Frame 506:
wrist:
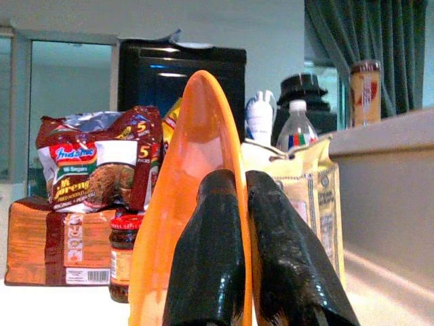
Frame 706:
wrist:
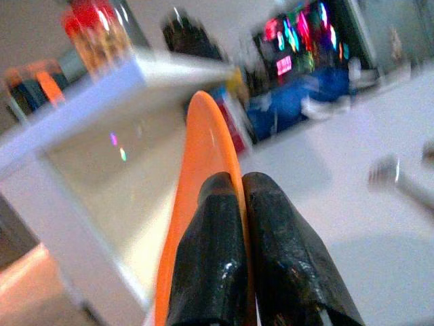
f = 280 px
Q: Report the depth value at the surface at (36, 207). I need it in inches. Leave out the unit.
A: 13.6
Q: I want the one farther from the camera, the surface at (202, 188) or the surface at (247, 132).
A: surface at (247, 132)
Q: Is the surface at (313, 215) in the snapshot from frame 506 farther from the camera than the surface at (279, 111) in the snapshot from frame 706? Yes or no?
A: No.
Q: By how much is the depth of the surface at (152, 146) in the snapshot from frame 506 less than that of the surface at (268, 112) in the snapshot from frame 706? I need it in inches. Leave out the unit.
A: 20.6
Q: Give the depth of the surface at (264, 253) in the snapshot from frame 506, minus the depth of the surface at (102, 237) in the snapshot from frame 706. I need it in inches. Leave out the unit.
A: -13.8
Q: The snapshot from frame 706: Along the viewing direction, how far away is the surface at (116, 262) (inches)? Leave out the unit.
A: 16.3
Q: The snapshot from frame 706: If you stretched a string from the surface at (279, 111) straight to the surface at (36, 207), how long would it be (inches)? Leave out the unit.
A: 30.0
